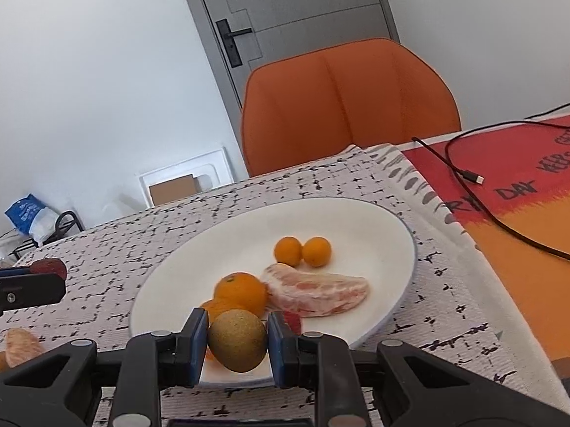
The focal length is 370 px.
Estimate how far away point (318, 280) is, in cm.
24.1
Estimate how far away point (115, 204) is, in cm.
179.1
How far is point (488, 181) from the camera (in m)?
0.325
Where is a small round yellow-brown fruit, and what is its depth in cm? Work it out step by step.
Location: (236, 336)
Edge pixels: (215, 320), (262, 359)
Size in the image = sqrt((262 - 215)^2 + (359 - 320)^2) = 61 px
Physical size: about 2.1 cm
Distance from the camera = focal length * physical size / size in the image = 370 * 2.1 / 61 = 12.7 cm
